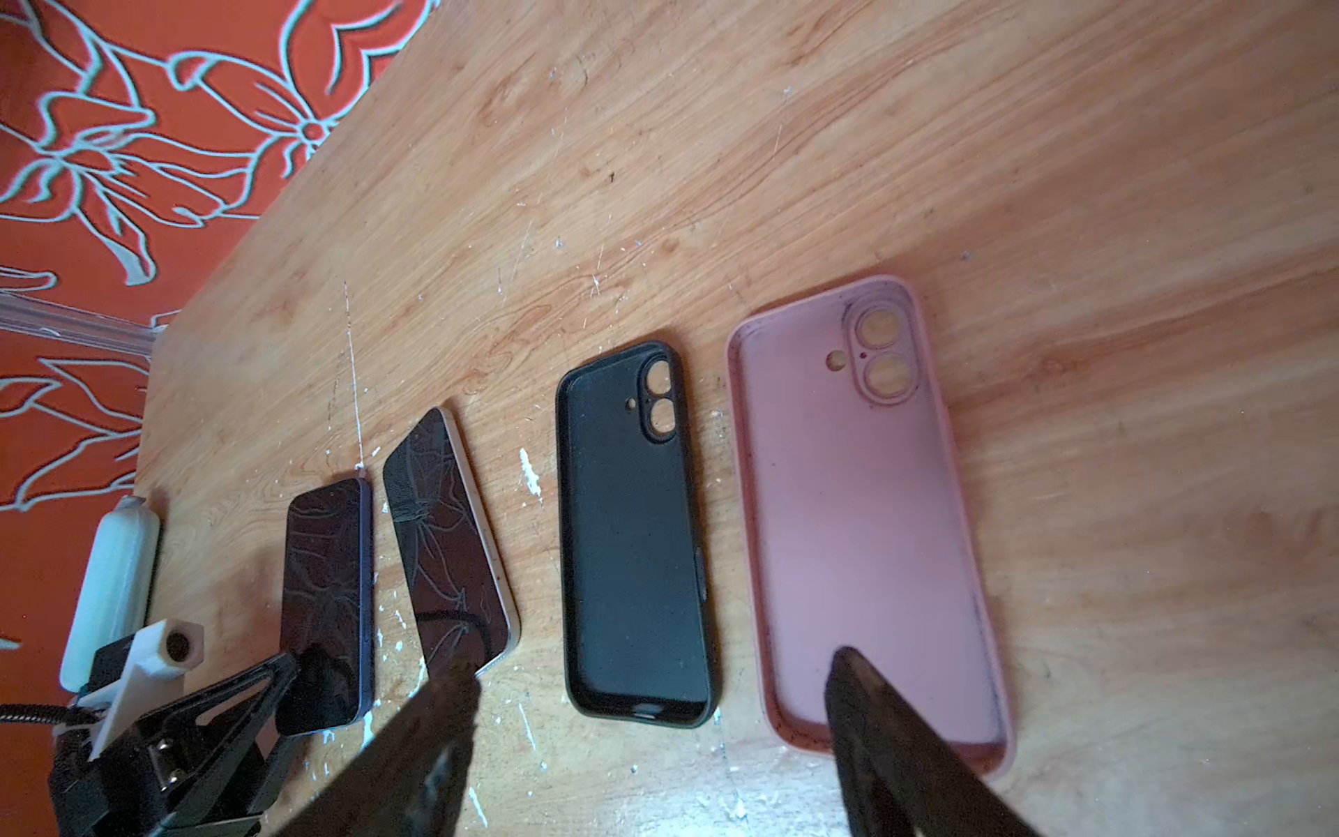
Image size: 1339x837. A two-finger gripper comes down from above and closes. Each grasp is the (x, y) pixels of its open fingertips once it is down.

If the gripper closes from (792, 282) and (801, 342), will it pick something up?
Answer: Yes

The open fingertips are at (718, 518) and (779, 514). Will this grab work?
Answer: Yes

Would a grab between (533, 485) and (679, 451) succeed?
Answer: No

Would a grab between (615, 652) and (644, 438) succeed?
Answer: No

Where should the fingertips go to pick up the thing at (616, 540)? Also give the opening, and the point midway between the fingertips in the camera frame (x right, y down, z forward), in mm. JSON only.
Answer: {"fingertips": [[556, 534], [718, 509]], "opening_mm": 90, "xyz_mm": [-12, 49, 216]}

